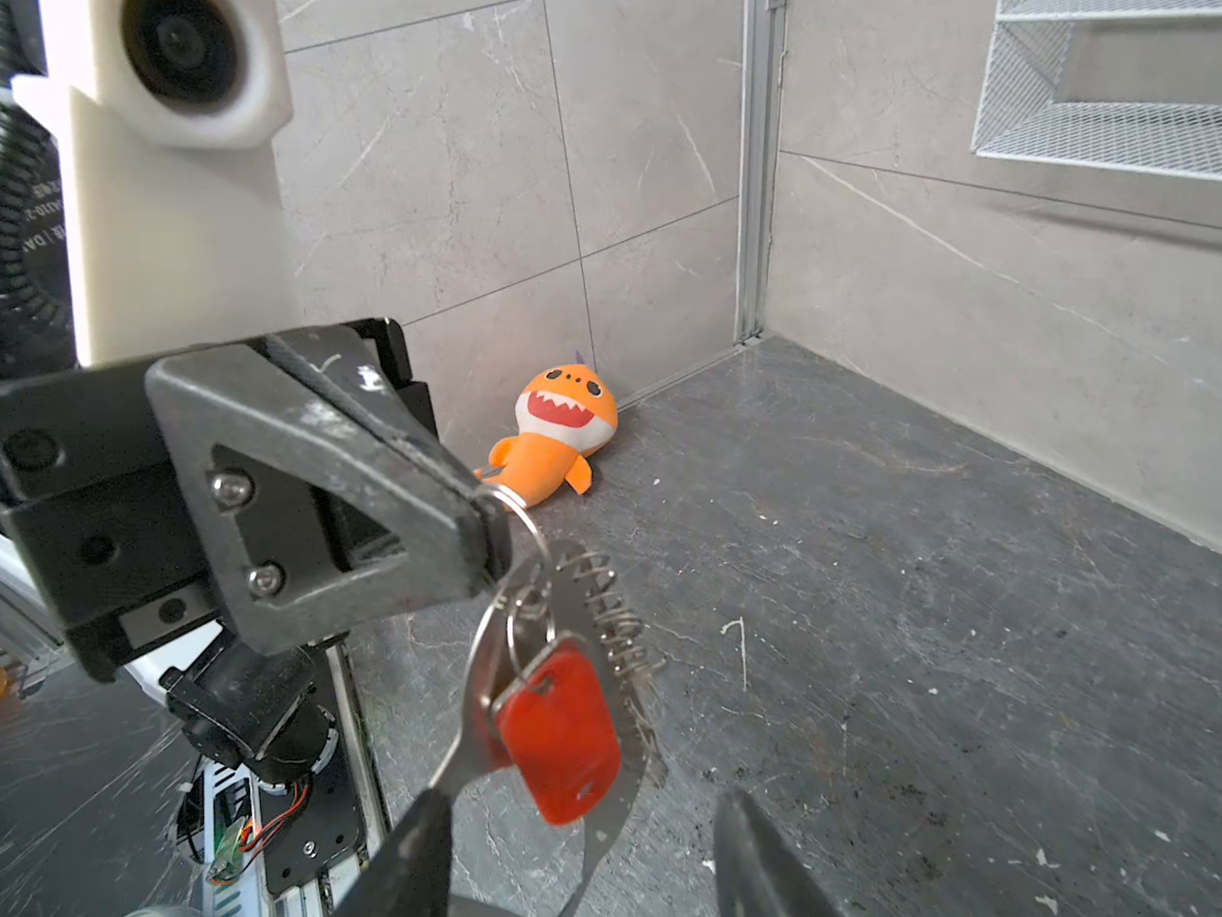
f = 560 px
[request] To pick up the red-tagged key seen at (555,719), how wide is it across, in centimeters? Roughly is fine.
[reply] 2 cm
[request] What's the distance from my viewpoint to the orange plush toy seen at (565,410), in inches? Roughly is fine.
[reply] 26 in
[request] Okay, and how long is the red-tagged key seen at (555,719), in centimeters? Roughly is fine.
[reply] 3 cm
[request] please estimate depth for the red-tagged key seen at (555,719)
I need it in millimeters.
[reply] 106 mm
